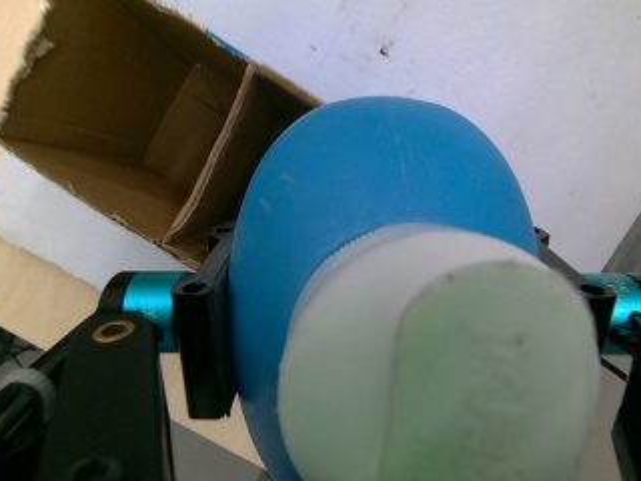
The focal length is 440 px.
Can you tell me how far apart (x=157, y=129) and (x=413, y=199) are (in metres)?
0.34

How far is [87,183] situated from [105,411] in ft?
0.68

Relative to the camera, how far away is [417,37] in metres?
0.35

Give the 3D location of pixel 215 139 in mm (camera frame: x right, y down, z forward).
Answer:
(-88, -85, 367)

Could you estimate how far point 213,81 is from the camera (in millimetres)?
361

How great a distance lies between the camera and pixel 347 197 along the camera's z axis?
79mm

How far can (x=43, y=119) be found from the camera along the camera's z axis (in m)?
0.24

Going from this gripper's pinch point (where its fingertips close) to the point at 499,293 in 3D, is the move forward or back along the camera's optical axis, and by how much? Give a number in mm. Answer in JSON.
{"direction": "back", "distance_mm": 60}

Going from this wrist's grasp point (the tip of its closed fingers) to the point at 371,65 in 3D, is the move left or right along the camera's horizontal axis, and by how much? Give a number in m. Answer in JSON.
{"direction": "right", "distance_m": 0.029}

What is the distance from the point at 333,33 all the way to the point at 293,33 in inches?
1.29

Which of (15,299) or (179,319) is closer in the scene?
(179,319)

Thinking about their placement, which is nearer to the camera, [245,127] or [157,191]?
[245,127]

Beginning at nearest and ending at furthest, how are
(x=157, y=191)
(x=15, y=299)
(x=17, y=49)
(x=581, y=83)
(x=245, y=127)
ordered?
1. (x=245, y=127)
2. (x=157, y=191)
3. (x=581, y=83)
4. (x=17, y=49)
5. (x=15, y=299)

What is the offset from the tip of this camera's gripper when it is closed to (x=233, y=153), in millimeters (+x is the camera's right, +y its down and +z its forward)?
(-58, -52, 110)

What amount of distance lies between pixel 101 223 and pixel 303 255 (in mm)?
359

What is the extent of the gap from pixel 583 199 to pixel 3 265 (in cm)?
52.0

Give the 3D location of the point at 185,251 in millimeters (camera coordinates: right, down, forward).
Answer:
(-65, 5, 212)

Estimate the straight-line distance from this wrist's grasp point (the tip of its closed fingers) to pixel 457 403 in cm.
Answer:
6.1

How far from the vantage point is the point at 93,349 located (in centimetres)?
7.0

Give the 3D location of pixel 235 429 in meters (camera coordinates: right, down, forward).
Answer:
(-0.078, 0.174, 0.401)

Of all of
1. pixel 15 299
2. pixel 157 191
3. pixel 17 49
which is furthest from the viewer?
pixel 15 299

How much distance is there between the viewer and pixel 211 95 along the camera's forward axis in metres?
0.36

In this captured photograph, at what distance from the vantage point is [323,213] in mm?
79

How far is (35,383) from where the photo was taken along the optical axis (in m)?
0.07

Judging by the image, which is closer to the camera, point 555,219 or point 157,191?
point 157,191

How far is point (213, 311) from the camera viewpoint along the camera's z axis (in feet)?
0.27

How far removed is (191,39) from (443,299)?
247 mm
